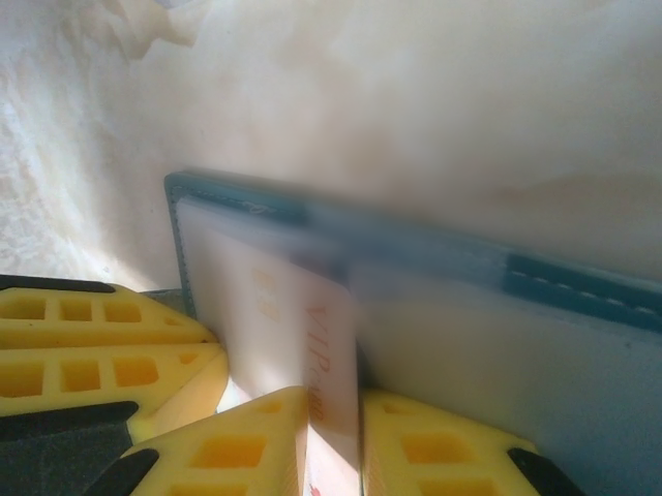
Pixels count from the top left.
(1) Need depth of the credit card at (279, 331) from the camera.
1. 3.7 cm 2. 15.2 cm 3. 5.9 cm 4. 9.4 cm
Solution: 4
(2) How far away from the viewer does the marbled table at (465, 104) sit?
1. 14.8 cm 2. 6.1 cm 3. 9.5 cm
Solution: 2
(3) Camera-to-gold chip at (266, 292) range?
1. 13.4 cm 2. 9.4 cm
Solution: 2
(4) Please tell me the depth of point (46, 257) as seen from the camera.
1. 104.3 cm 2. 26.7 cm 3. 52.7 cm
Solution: 2
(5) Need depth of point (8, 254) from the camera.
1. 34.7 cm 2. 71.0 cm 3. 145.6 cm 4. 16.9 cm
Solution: 1
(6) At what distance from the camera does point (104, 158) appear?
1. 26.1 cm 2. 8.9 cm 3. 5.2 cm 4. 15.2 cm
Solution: 4
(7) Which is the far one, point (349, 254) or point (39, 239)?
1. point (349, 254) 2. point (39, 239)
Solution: 2
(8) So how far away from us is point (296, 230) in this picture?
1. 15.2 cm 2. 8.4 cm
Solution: 2
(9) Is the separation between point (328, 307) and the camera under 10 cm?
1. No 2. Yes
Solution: 2
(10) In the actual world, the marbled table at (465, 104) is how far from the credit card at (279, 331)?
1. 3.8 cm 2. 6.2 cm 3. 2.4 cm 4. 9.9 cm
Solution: 2
